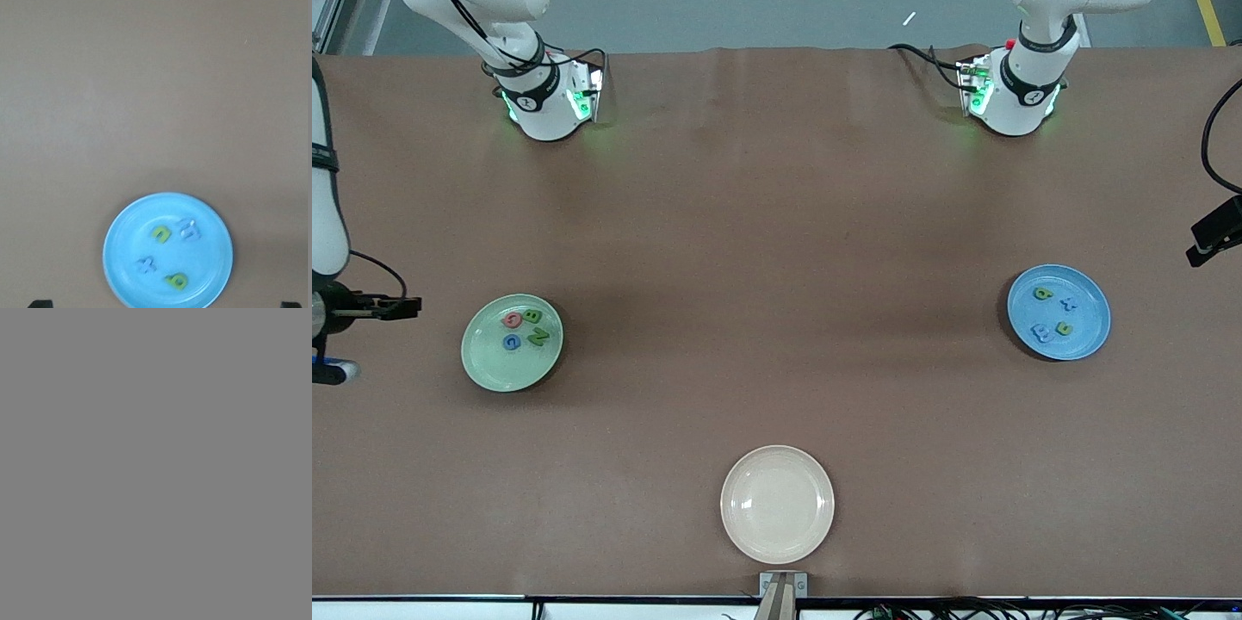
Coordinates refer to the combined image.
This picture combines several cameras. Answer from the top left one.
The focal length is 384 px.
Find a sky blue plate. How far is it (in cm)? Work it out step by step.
Position in the image: (207, 259)
Endpoints: (122, 301), (213, 210)
Apparent size = √((213 - 122)² + (301 - 210)²) = 129 px
Physical size ≈ 20.2 cm
Depth = focal length · physical size / apparent size = 384 · 20.2 / 129 = 60.1 cm
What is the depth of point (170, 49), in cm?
59.8
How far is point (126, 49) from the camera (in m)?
0.597
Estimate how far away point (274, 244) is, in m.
0.616
